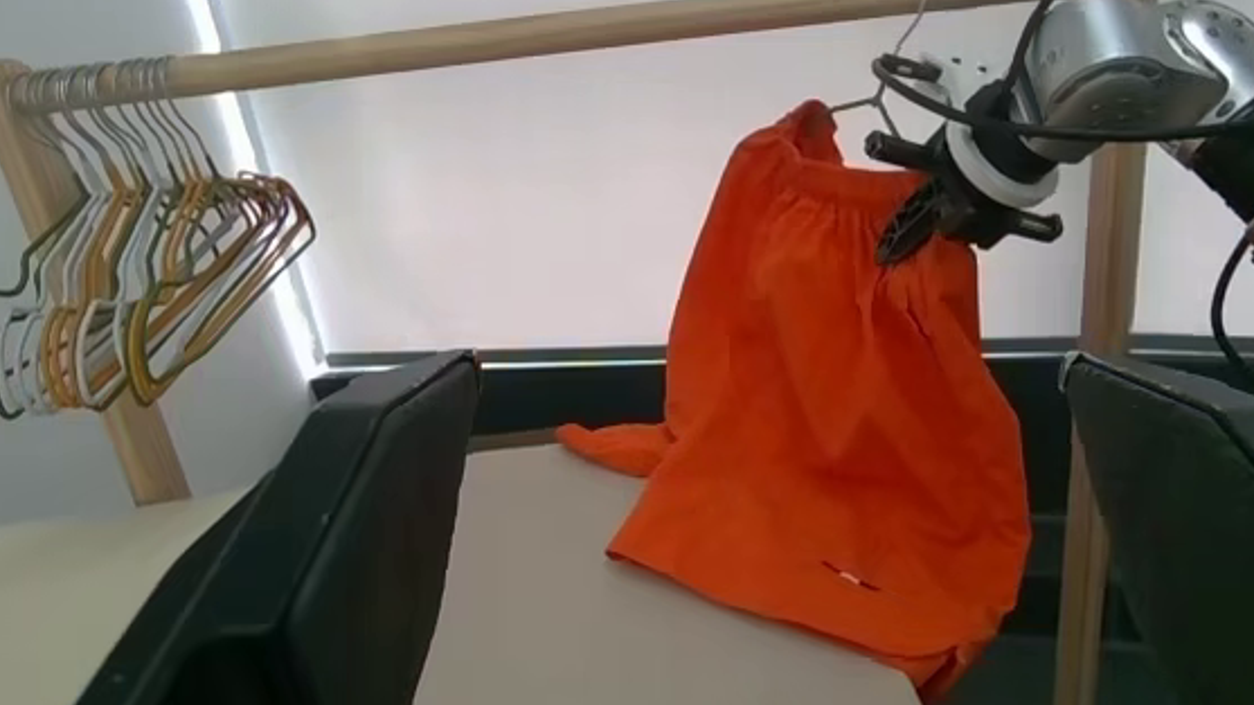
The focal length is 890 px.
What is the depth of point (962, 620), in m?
0.506
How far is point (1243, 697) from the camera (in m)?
0.075
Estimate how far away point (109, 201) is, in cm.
67.2
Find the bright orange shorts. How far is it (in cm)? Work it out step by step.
Pixel: (831, 460)
Edge pixels: (678, 306), (1028, 524)
Span in the image = sqrt((1028 - 678)**2 + (524 - 306)**2) = 412 px
Actual span ~ 29.7 cm
Distance from the camera = focal length * actual span / span in the image = 890 * 29.7 / 412 = 64.2 cm
